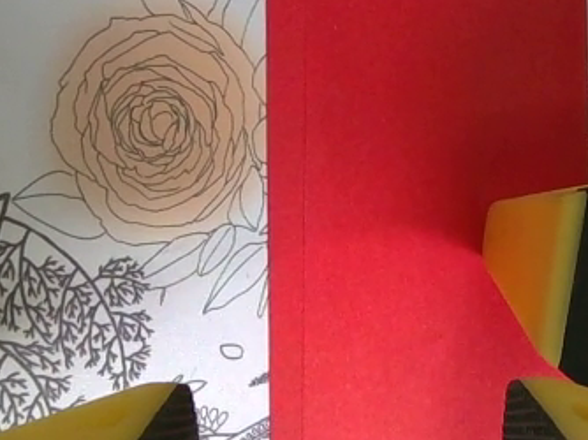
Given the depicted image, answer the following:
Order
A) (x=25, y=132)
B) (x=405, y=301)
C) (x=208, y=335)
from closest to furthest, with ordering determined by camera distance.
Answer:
(x=25, y=132), (x=208, y=335), (x=405, y=301)

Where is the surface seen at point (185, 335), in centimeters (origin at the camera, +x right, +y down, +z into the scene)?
(-2.0, 2.1, 13.2)

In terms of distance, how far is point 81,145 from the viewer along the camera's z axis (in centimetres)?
11.5

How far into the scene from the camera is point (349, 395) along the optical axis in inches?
6.18

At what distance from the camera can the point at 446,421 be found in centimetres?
17.5

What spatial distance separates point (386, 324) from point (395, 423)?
25mm

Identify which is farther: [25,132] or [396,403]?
[396,403]

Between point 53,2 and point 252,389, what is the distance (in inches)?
3.22

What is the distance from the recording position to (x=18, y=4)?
106 mm

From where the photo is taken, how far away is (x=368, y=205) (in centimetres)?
15.3

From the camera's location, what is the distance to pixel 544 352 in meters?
0.13

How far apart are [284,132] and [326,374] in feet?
0.18

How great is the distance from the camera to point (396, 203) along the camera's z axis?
158mm

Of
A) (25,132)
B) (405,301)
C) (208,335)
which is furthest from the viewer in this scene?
(405,301)

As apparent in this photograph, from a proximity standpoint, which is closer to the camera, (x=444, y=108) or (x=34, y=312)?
(x=34, y=312)

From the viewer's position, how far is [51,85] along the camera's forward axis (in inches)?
4.38

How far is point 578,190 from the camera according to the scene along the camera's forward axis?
0.13m

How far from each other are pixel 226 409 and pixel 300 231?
3.8cm

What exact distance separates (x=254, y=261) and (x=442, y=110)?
0.199ft

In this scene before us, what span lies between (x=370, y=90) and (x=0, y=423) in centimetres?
9.5

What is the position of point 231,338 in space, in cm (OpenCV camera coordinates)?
(-1.2, 2.3, 13.7)

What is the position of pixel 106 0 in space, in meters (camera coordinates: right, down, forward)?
(-0.031, -0.037, 0.114)
